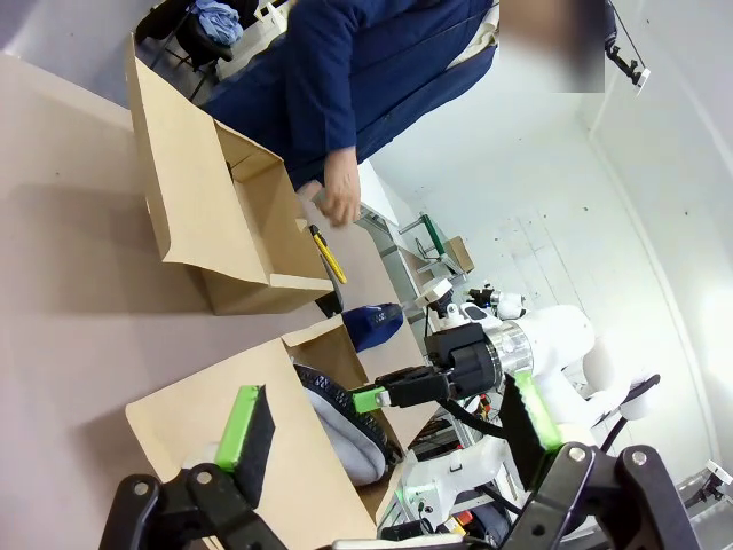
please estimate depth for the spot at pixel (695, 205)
That's 227.5 cm.

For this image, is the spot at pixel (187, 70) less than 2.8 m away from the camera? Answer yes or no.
Yes

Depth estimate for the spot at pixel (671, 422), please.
It's about 259.2 cm away.

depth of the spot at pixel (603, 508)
Somewhere near 8.4 cm.

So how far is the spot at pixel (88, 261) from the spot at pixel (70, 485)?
~20.0 cm

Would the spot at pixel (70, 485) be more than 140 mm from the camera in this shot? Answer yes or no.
Yes

